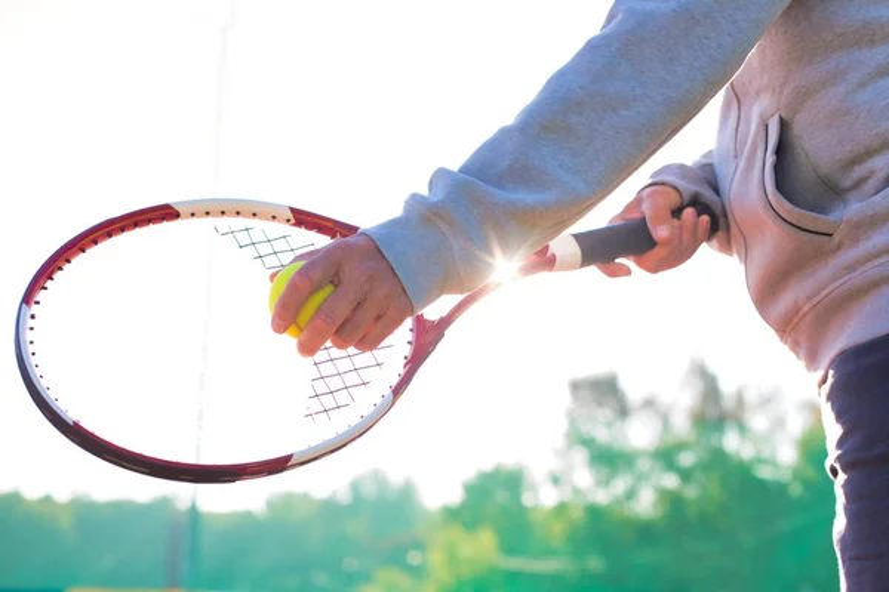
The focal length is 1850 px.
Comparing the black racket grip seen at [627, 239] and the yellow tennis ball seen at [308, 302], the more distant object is the black racket grip.
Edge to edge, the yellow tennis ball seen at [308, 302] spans 0.06 metres.
